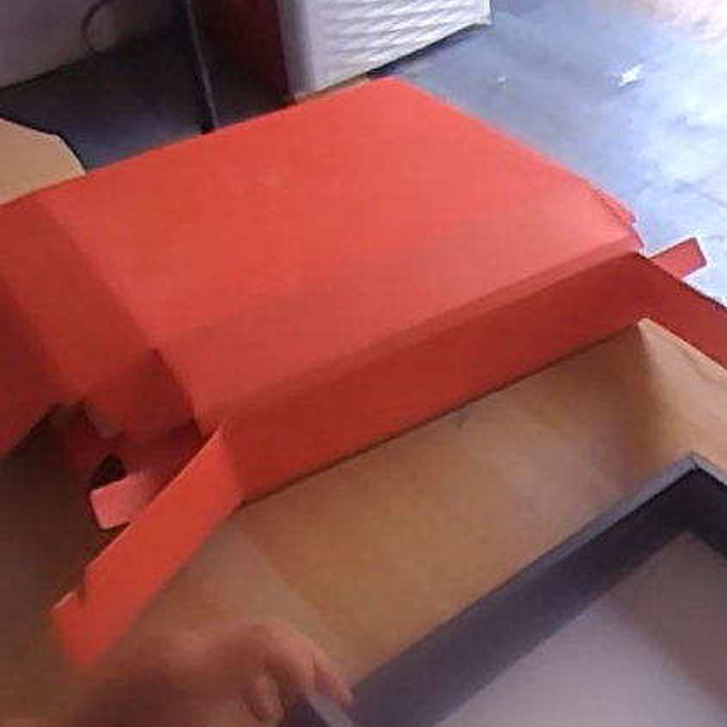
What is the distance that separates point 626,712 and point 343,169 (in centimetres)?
51.7

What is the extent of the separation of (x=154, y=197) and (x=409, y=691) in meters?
0.543

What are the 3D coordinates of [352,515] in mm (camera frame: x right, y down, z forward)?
(-8, 106, 750)

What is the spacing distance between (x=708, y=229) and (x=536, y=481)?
1.854 metres

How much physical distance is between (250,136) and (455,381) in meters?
0.367

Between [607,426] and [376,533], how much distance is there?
0.605 feet

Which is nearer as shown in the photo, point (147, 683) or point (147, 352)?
point (147, 683)

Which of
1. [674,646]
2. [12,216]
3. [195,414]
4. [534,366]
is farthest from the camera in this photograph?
[12,216]

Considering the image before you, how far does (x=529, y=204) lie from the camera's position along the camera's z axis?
88.2 centimetres

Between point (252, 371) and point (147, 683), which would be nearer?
point (147, 683)

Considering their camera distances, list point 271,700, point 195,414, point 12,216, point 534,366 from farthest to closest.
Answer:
point 12,216
point 534,366
point 195,414
point 271,700

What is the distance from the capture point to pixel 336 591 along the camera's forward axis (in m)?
0.719

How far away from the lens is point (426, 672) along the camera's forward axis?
1.938 ft

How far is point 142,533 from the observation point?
26.98 inches

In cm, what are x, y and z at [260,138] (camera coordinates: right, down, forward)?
(-9.5, -21.0, 102.8)

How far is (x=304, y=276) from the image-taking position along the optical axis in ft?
2.648

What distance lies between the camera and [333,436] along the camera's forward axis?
765mm

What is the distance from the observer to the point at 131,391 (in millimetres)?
745

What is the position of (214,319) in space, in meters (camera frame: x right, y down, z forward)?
(-0.105, -0.031, 0.775)

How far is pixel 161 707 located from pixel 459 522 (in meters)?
0.294

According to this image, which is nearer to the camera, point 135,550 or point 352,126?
point 135,550

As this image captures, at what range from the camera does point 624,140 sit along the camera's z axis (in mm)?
2836

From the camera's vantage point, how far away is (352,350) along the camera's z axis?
75.7 centimetres
